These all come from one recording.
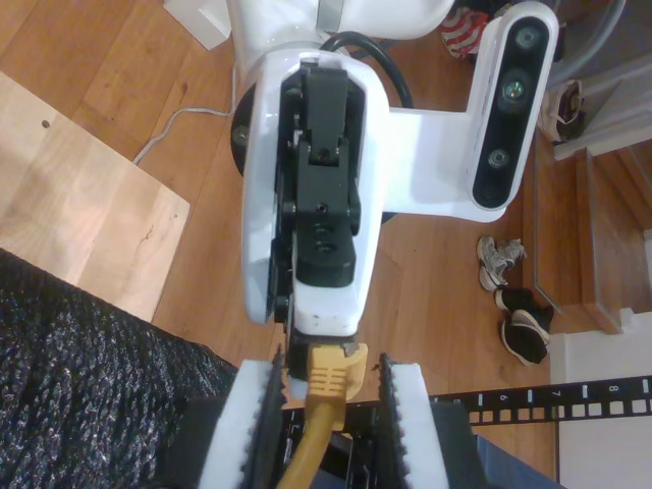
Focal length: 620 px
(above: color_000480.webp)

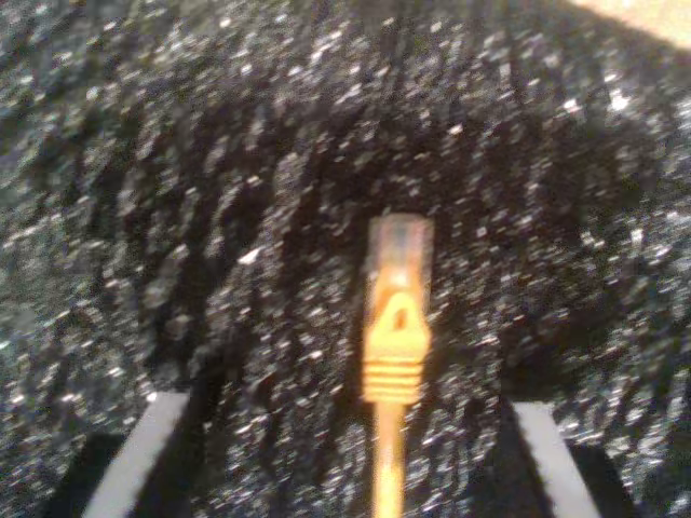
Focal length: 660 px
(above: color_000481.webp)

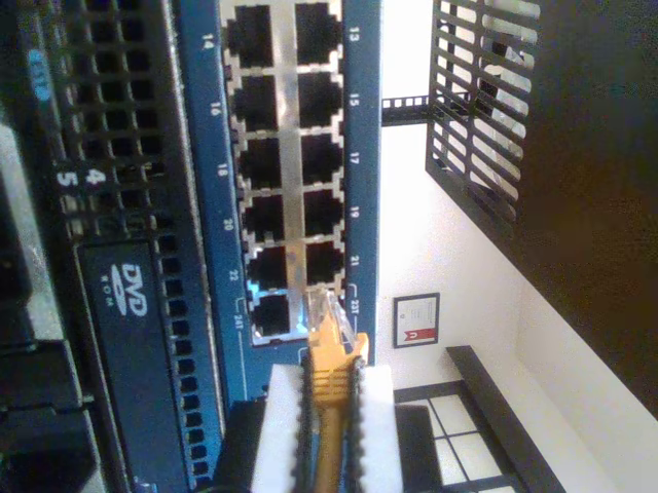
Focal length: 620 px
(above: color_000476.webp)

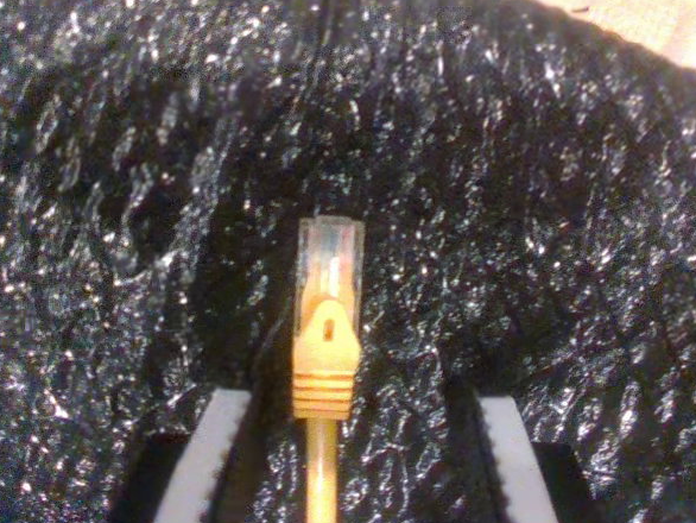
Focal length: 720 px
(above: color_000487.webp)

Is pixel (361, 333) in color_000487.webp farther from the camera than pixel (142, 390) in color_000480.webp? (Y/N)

N

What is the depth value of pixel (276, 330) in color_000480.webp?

1.92 m

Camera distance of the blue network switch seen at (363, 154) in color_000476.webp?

0.15 m

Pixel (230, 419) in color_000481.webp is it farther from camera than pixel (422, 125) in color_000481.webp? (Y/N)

Y

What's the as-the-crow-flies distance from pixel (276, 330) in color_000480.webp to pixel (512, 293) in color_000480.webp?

1.65 m

